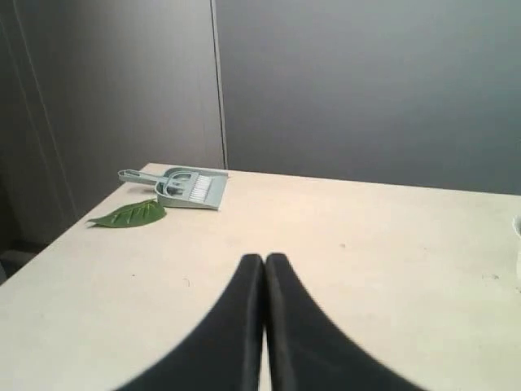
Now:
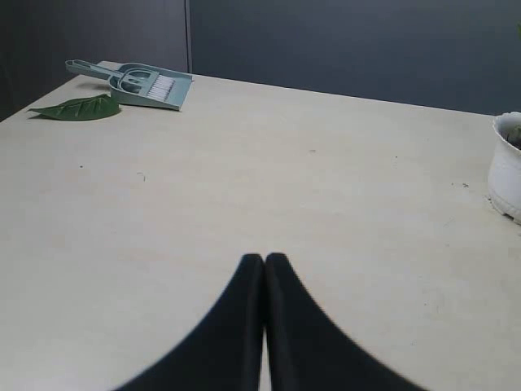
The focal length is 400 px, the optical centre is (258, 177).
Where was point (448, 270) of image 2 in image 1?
[482, 375]
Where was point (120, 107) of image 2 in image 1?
[165, 210]
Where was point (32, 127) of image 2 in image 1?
[90, 237]
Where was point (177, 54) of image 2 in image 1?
[214, 145]
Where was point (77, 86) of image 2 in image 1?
[127, 191]
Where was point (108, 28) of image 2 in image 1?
[152, 128]
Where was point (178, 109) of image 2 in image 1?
[217, 209]
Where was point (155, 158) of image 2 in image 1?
[198, 262]
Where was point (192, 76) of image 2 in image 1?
[228, 173]
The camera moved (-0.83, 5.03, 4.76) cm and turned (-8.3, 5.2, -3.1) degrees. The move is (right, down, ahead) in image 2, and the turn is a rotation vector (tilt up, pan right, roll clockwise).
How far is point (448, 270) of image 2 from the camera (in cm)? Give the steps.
Same point in image 1: (482, 375)
Lens distortion: small
Corrected for the turn = (482, 375) rotated by (8.3, -5.2, 3.1) degrees = (417, 310)
Disparity in y = 310 - 270 = 40 px
Pixels from centre = 310 - 177 = 133 px
Depth = (focal length * move down - pixels from centre * move ahead) / disparity = (400 * 5.03 - 133 * 4.76) / 40 = (2012 - 633.08) / 40 = 1378.92 / 40 = 34.5 cm
